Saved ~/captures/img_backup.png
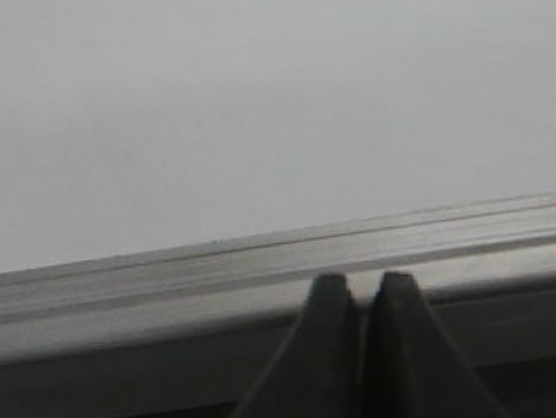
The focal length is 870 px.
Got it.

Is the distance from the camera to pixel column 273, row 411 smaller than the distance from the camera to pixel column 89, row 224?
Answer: yes
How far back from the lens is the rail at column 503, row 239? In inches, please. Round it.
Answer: approximately 7 inches
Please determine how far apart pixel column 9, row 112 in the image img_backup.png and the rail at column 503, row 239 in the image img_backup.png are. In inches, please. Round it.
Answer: approximately 5 inches
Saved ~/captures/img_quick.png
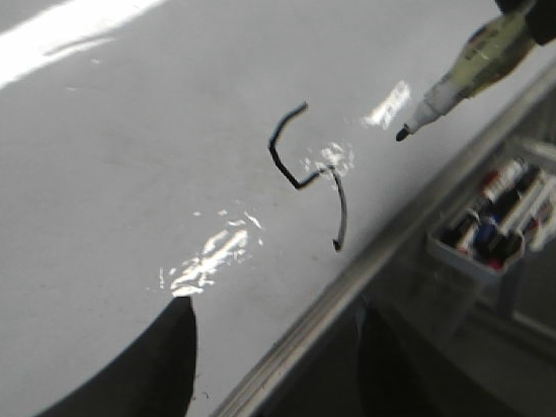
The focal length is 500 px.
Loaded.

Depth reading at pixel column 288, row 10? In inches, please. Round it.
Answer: approximately 14 inches
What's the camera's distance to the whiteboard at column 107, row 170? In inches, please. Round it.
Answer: approximately 11 inches
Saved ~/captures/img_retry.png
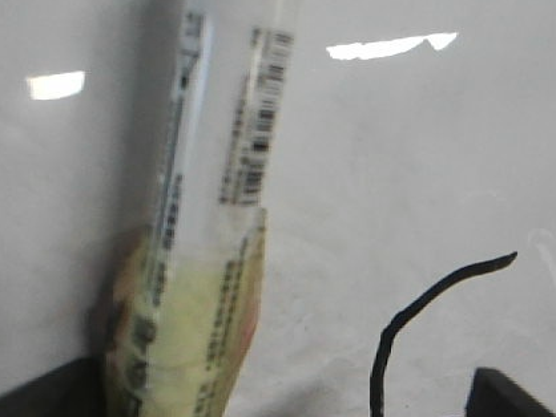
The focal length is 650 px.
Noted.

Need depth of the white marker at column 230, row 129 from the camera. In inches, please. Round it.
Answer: approximately 3 inches
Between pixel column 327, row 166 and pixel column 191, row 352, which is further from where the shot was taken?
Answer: pixel column 327, row 166
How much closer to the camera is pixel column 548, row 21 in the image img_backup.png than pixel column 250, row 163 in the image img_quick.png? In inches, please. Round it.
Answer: 5 inches
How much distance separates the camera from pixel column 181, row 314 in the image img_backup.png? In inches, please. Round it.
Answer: approximately 8 inches
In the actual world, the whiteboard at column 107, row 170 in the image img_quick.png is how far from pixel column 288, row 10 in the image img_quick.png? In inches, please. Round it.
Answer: approximately 7 inches
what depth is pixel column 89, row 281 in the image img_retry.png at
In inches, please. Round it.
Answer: approximately 4 inches
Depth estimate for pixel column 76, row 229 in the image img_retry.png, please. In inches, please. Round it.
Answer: approximately 4 inches
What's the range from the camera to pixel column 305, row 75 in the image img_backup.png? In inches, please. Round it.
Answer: approximately 8 inches
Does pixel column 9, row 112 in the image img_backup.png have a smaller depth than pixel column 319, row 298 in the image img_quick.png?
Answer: yes
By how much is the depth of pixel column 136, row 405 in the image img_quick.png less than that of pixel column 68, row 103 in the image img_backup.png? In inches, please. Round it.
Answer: 5 inches
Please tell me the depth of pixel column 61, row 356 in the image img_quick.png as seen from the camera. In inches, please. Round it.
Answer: approximately 10 inches
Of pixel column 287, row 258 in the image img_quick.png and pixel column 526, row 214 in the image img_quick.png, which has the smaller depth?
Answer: pixel column 287, row 258 in the image img_quick.png
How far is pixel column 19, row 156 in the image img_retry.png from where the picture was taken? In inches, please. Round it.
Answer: approximately 3 inches
